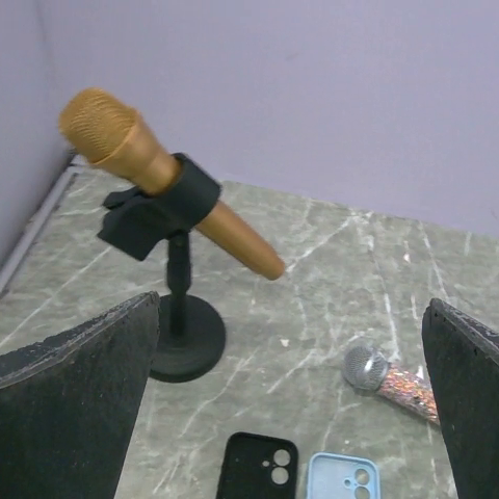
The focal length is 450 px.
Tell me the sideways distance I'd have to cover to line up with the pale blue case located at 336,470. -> 3.5cm right
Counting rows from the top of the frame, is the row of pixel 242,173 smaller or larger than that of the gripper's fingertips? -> smaller
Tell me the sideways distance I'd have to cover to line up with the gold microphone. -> 12.6cm left
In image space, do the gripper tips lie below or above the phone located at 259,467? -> above
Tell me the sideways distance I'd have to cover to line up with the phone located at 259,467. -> 4.4cm left
